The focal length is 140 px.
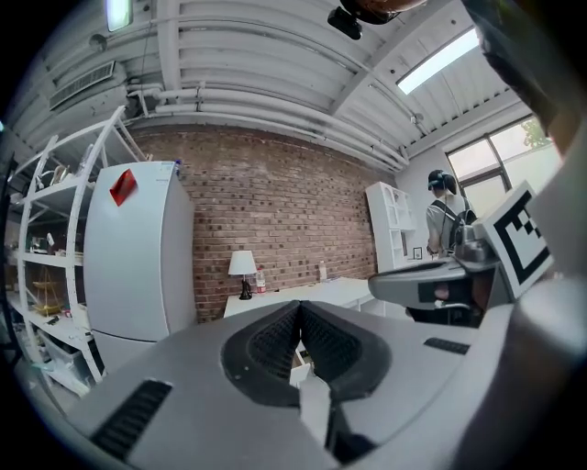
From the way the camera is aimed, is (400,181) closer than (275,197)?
No

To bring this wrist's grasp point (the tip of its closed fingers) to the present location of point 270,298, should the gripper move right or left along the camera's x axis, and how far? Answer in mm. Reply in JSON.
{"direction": "left", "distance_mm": 184}

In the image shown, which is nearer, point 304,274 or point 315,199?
point 304,274

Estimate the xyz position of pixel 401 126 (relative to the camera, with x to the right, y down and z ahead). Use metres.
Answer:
(1.796, -1.823, 1.627)

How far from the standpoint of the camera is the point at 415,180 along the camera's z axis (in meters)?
2.075

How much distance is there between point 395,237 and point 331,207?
96.8 cm

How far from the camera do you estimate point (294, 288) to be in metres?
1.222

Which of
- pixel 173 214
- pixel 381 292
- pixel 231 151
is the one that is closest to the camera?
pixel 381 292

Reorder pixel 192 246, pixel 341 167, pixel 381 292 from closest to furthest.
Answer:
pixel 381 292 → pixel 192 246 → pixel 341 167

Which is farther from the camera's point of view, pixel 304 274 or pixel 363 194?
pixel 363 194

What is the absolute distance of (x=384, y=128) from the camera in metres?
1.740

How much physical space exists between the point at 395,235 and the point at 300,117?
1.906 metres

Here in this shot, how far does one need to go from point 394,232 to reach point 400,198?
0.677 metres

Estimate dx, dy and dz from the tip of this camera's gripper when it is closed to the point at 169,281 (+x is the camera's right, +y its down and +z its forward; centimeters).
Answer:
(-59.6, 16.8, 39.2)

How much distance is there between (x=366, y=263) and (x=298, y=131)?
6.107 ft

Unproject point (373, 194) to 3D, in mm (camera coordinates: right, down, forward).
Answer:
(1096, -557, 1729)

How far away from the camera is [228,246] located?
109.8cm

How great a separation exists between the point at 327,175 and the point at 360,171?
30.07 inches

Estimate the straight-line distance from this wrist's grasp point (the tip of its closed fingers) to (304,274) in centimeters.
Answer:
125.8

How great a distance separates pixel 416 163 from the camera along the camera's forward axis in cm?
199.6

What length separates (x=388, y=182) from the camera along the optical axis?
91.99 inches

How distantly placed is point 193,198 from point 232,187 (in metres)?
0.358

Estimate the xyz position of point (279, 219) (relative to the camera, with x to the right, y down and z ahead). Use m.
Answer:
(-0.145, -0.139, 1.314)

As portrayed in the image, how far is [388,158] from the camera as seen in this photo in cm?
195.4

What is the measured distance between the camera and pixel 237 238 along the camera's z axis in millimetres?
1136

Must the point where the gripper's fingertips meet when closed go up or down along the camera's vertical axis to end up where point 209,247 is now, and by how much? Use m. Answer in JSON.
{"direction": "down", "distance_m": 0.054}

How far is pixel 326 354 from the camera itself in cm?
7.3
